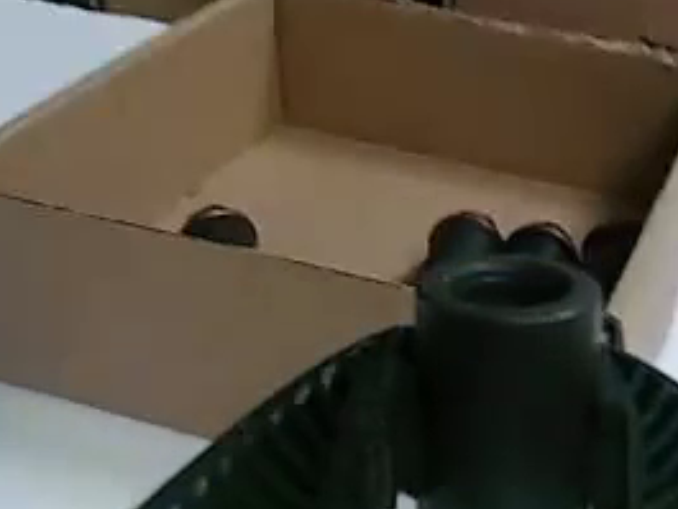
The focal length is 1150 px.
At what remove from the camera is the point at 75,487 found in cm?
25.3

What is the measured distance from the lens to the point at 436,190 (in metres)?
0.362

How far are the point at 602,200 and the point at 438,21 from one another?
76mm

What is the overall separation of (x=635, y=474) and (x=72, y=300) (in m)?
0.167

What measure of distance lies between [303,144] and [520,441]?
0.271 m

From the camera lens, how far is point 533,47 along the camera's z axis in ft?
1.139

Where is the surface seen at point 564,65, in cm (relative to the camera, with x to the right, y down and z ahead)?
(6.8, -5.8, 34.6)

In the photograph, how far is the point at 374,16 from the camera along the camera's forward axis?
0.365 metres

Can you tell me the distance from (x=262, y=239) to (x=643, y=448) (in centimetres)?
23.1

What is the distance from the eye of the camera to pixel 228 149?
0.373 metres

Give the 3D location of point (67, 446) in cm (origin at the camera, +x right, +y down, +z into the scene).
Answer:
(-5.7, 4.1, 26.4)

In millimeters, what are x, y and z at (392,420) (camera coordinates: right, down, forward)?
(6, 18, 125)

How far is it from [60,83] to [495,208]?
6.86 inches

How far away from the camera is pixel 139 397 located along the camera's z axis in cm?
26.2

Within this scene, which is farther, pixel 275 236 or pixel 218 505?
pixel 275 236

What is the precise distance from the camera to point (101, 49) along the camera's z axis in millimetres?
462

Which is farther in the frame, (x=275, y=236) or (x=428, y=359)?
(x=275, y=236)

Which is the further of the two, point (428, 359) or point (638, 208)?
point (638, 208)

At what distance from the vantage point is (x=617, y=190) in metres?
0.357

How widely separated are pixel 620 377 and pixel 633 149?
0.764 ft

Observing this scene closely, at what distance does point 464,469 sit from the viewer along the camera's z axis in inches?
5.01
